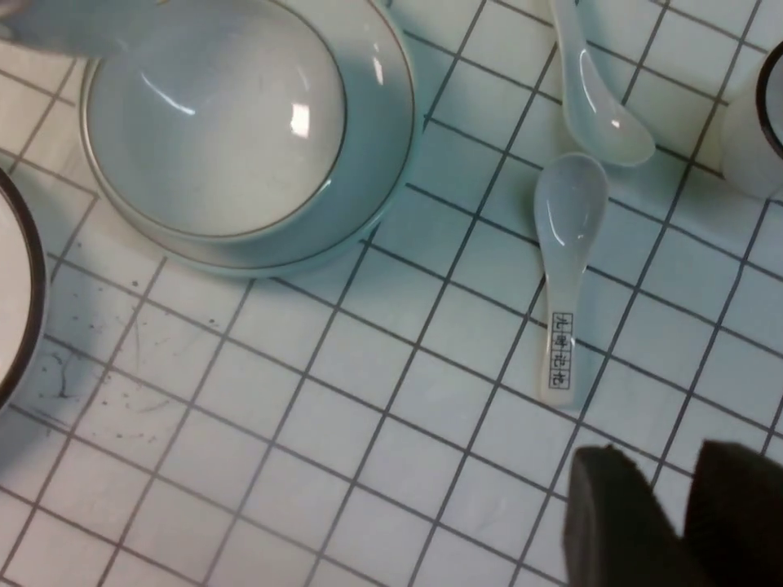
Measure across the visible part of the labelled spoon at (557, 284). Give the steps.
True span ≈ 13.3 cm
Edges: (539, 400), (578, 153)
Apparent span = √((578 − 539)² + (400 − 153)²) = 250 px
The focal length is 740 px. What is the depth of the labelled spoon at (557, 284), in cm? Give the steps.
Distance from the camera = focal length × true span / apparent span = 740 × 13.3 / 250 = 39.4 cm
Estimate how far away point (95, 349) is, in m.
0.395
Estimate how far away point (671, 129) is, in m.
0.421
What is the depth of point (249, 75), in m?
0.369
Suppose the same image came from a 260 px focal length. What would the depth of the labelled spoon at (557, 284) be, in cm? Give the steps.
Distance from the camera = focal length × true span / apparent span = 260 × 13.3 / 250 = 13.8 cm
